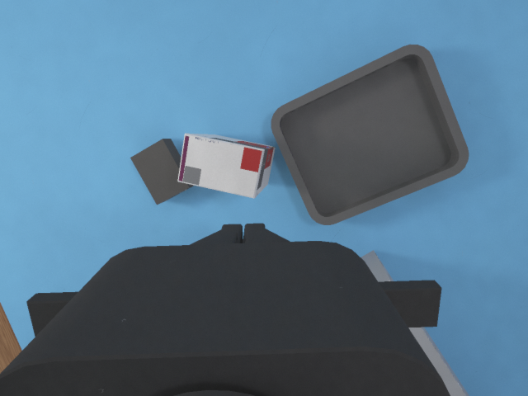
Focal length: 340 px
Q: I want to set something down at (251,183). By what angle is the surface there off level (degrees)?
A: 1
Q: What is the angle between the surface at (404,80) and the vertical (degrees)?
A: 90
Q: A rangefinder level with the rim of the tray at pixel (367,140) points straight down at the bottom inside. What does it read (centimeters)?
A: 1.3
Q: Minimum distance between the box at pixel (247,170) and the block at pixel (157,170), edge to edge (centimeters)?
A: 1.5
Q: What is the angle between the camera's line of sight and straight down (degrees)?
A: 12
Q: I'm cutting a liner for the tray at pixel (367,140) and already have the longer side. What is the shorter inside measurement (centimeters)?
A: 7.9
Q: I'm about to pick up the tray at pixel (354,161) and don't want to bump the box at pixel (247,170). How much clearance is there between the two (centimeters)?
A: 0.4
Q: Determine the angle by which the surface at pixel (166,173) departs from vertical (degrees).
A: 90
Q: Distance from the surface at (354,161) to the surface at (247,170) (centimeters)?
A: 9.1
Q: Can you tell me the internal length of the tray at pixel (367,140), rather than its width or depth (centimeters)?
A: 10.1
